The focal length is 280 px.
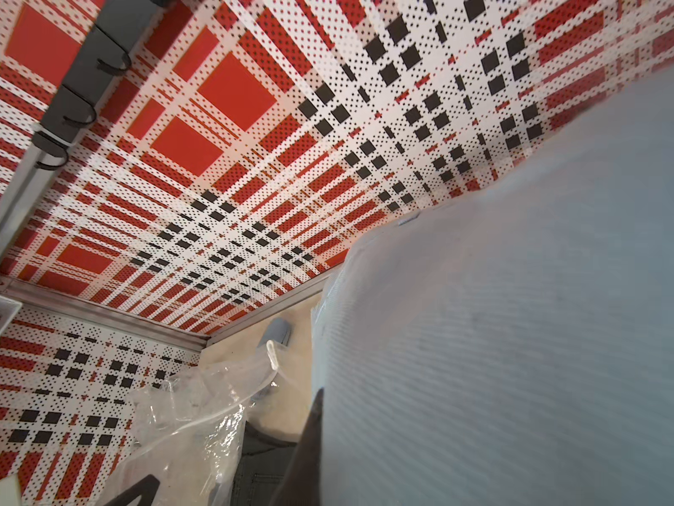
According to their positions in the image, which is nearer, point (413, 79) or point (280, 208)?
point (413, 79)

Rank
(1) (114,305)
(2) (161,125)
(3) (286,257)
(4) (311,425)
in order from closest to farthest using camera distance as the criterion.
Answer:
(4) (311,425) < (2) (161,125) < (3) (286,257) < (1) (114,305)

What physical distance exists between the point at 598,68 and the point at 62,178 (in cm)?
76.8

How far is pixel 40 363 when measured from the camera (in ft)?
2.08

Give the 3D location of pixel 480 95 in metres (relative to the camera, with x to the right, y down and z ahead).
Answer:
(0.201, -0.204, 0.379)

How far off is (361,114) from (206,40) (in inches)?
7.86

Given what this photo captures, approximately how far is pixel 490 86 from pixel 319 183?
0.936ft

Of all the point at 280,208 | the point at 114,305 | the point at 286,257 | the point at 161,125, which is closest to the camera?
the point at 161,125

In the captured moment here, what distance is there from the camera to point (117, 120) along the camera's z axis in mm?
387

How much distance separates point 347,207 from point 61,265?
59.1 cm

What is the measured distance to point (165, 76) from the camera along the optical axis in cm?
34.9

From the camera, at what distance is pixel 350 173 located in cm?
47.9

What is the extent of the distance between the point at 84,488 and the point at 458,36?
990mm

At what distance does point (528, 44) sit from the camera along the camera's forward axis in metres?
0.33

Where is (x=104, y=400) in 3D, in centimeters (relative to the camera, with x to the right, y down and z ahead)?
(-53.2, 31.7, 68.9)

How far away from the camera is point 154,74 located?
0.35 metres

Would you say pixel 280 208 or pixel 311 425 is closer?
pixel 311 425

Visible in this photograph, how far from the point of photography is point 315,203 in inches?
20.77

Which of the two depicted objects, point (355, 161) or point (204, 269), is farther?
point (204, 269)

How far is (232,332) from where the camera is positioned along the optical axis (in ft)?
2.71

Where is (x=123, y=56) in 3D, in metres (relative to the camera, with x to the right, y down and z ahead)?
(-0.210, -0.181, 0.290)

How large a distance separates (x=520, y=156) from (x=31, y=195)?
0.74 m

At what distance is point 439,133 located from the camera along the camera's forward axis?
424mm
